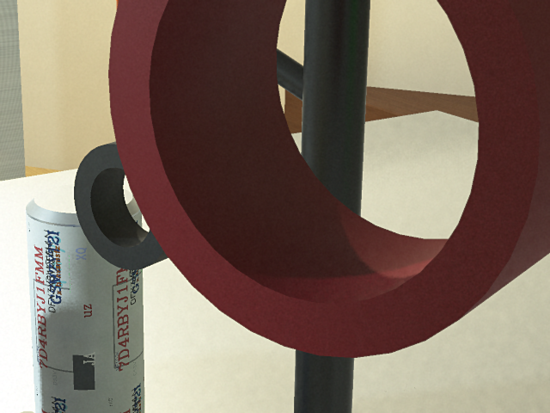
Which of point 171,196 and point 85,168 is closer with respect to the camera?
point 171,196

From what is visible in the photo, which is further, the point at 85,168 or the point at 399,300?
the point at 85,168

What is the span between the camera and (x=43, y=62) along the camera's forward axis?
3.528 meters

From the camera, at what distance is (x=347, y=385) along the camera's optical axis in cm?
41.4

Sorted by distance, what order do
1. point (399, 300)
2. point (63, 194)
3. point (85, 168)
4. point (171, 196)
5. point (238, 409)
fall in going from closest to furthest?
point (399, 300) → point (171, 196) → point (85, 168) → point (63, 194) → point (238, 409)

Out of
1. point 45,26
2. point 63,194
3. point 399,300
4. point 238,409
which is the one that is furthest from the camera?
point 45,26

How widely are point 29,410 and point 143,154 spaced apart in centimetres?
40.6

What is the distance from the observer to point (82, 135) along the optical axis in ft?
11.663

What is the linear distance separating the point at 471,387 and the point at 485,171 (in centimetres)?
47.4

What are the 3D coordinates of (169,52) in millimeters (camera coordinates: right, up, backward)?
(-22, 33, -252)

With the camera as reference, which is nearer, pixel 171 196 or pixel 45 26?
pixel 171 196

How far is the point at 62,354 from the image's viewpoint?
54.3 centimetres

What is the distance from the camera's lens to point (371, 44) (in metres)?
3.164

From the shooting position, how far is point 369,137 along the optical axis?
1.185m

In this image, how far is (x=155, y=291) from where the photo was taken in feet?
2.595

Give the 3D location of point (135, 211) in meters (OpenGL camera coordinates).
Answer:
(-0.064, -0.002, -0.539)

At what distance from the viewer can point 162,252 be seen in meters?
0.451

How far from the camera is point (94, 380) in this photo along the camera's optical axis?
0.546 metres

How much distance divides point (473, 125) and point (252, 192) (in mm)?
996

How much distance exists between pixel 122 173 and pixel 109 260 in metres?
0.036

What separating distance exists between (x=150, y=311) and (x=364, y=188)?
31.8 cm

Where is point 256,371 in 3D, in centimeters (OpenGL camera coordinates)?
(-1.1, -9.5, -68.0)

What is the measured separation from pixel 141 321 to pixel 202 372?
125mm
